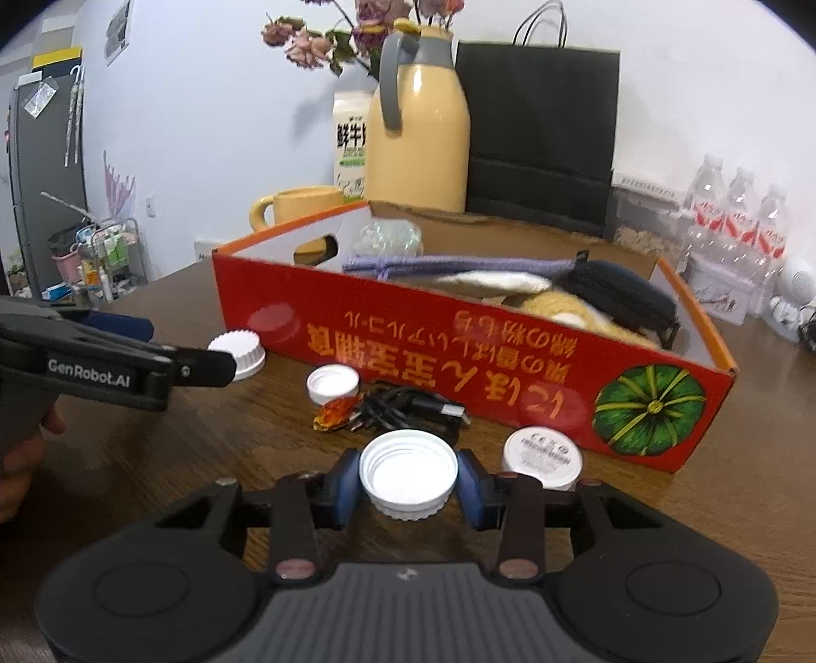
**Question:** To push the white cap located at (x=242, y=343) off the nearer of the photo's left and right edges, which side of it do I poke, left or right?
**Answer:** right

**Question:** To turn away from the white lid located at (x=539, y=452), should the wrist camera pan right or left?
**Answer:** left

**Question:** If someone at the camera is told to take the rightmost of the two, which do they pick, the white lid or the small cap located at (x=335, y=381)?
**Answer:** the white lid

